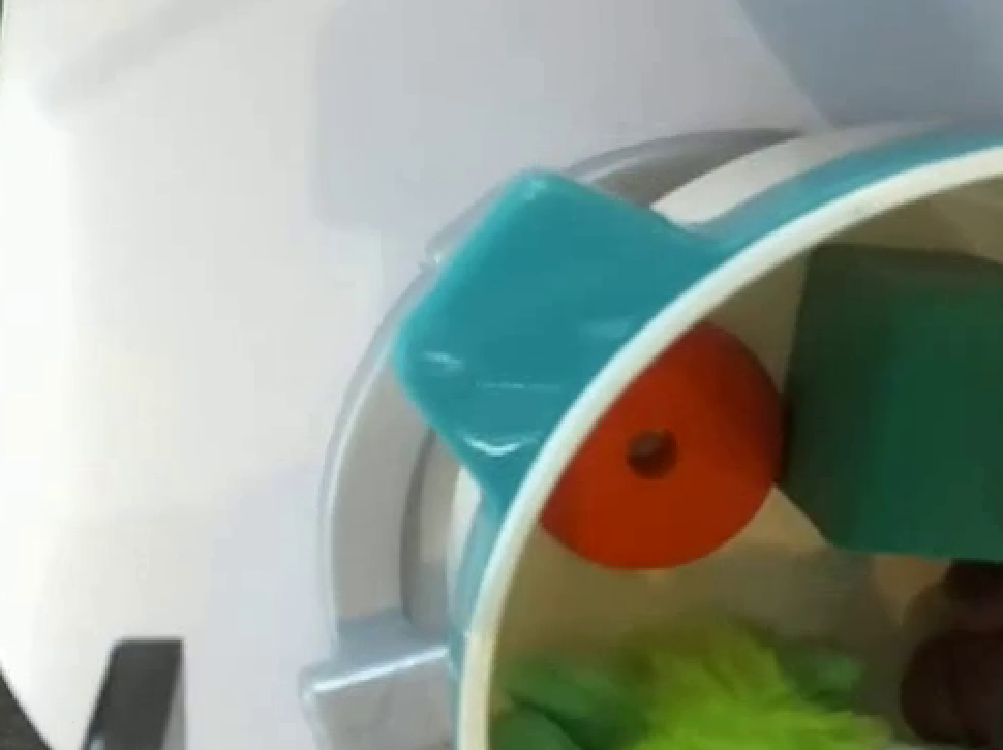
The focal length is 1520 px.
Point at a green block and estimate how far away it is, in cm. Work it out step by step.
Position in the image: (933, 344)
Opposite edges: (897, 553), (951, 252)
Apparent size = √((951 - 897)² + (553 - 252)²) = 306 px
Actual size ≈ 3.9 cm
Depth = focal length · actual size / apparent size = 1520 · 3.9 / 306 = 19.4 cm
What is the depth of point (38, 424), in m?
0.242
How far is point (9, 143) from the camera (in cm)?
22.9
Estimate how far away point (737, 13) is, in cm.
22.4
